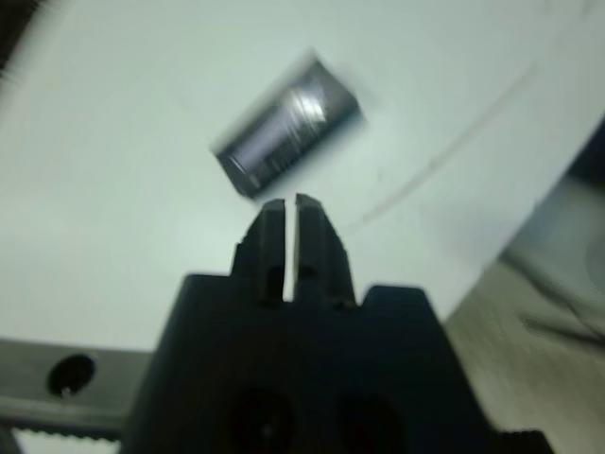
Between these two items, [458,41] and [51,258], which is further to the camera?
[51,258]

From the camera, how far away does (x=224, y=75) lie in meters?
0.325

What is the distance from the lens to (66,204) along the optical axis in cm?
42.9

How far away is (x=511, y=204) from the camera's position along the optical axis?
7.45 inches

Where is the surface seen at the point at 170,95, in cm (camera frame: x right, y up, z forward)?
(-15.4, 17.4, 36.2)

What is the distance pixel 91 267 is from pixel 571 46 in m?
0.539

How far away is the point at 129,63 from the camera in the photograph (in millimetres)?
411

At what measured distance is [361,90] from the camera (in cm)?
24.8

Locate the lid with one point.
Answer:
(285, 137)

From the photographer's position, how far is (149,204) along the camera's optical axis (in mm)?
348

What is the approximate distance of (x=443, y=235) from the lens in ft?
0.670

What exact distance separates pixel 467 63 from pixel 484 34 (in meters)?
0.026

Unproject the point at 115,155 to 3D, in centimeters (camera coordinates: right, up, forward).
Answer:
(-24.4, 10.4, 39.3)

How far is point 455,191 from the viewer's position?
20.5cm

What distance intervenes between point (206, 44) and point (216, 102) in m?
0.088

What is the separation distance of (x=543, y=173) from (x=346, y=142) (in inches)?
5.51

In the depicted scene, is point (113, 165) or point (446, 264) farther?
point (113, 165)

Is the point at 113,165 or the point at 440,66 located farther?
the point at 113,165
